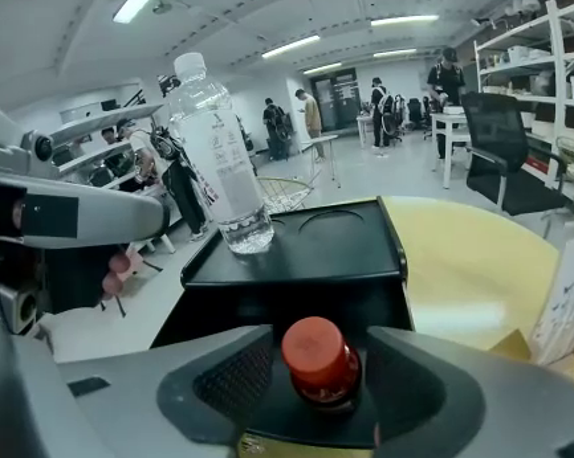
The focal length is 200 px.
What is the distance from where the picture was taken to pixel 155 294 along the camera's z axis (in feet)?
5.494

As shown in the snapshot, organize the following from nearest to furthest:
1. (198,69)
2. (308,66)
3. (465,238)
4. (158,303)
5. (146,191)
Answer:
1. (198,69)
2. (465,238)
3. (158,303)
4. (146,191)
5. (308,66)

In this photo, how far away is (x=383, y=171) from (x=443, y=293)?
2955 millimetres

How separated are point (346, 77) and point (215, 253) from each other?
6078 millimetres

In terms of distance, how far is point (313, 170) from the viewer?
3.560 m

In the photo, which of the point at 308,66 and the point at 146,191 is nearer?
the point at 146,191

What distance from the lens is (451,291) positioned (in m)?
0.192

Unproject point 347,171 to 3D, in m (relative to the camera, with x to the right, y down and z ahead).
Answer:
(0.991, -0.958, 3.106)

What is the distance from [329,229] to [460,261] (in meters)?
0.200

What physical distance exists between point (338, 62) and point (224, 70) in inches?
115.74

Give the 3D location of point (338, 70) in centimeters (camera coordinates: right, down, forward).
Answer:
(126.8, -427.5, 440.3)

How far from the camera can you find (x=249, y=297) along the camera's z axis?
0.202 meters

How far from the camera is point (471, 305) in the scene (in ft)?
0.547

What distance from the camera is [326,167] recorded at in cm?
353.7

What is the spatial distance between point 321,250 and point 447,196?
7.107 ft

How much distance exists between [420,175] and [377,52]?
14.384 ft

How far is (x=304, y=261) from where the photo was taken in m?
0.199

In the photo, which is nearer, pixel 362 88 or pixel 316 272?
pixel 316 272

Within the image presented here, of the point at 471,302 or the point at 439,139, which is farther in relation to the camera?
the point at 439,139

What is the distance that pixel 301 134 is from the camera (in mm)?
5118

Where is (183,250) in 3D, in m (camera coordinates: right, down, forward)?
(-1.213, 0.253, 2.243)

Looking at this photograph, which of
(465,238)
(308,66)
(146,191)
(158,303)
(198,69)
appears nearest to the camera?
(198,69)

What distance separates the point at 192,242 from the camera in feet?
7.675
